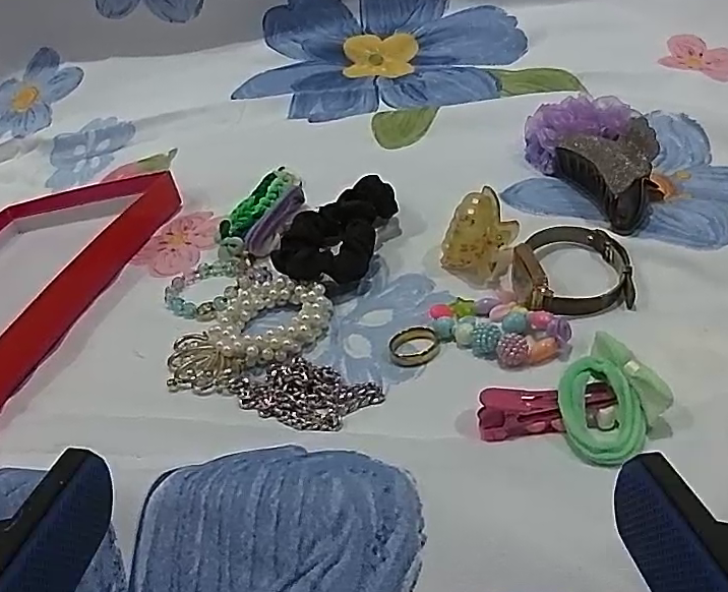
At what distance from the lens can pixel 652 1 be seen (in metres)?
0.544

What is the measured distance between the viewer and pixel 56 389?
1.014 feet

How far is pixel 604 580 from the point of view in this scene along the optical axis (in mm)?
161

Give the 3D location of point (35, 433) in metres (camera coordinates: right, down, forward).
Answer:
(-0.164, 0.070, 0.277)

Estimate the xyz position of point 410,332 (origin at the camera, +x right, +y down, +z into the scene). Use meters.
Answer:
(0.022, 0.017, 0.294)

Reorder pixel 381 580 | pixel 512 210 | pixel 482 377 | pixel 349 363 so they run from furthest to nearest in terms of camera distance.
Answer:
pixel 512 210, pixel 349 363, pixel 482 377, pixel 381 580

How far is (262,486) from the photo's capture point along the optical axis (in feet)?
0.655

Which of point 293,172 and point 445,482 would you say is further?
point 293,172

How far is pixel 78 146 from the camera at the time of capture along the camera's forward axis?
1.986 feet

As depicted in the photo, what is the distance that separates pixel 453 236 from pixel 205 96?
0.395m

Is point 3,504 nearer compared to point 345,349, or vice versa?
point 3,504

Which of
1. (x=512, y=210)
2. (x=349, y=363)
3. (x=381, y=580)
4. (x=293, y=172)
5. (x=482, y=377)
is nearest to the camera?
(x=381, y=580)

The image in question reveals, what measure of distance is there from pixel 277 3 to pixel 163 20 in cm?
13.3

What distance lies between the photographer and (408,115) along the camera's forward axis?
47.2cm

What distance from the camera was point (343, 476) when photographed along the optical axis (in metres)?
0.201

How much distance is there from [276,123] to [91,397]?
1.000ft

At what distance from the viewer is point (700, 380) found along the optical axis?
22.3cm

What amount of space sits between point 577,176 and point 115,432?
299mm

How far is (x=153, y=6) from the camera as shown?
625mm

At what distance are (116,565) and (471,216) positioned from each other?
22.9 centimetres

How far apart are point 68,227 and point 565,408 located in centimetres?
44.4

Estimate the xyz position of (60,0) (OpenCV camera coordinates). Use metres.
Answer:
(-0.362, -0.349, 0.622)

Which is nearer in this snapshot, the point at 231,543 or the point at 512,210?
the point at 231,543
